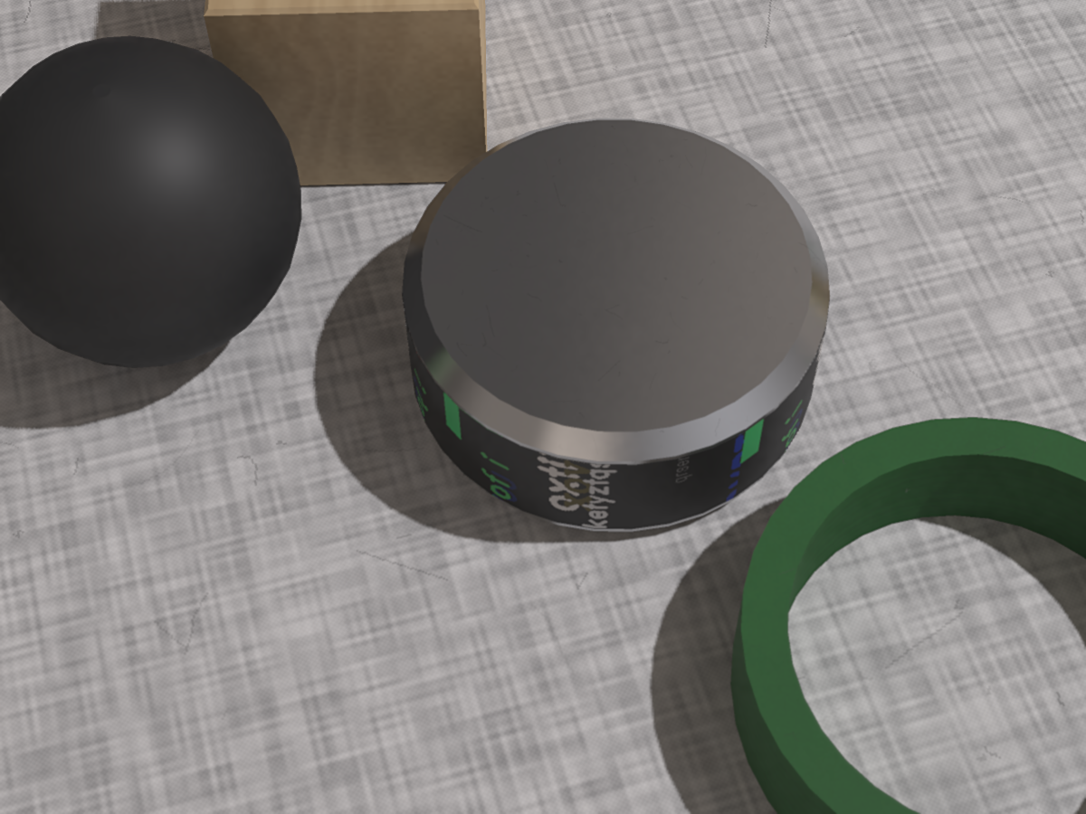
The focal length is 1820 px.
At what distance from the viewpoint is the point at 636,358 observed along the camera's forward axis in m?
0.347

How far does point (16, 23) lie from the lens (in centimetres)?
44.4

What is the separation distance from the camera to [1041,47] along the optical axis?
17.21 inches

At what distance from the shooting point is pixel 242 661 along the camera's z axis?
0.351 meters

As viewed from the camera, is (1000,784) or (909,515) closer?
(1000,784)

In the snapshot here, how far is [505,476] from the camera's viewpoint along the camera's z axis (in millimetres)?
355

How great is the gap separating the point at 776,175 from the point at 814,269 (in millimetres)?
63

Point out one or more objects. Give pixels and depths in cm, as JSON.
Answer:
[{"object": "ball", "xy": [141, 202], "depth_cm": 33.8}, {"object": "can", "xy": [614, 322], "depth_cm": 35.1}]

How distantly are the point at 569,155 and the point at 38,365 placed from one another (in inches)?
4.81

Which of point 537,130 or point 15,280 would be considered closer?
point 15,280

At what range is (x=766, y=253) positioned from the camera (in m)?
0.360

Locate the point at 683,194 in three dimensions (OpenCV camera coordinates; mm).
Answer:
(28, -43, 368)

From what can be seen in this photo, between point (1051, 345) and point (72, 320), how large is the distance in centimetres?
20.3

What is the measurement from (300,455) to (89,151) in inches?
3.05

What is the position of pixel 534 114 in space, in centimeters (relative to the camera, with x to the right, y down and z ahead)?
(-0.2, -6.9, 42.7)

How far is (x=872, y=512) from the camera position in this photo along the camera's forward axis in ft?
1.174

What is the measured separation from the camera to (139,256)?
34.0cm
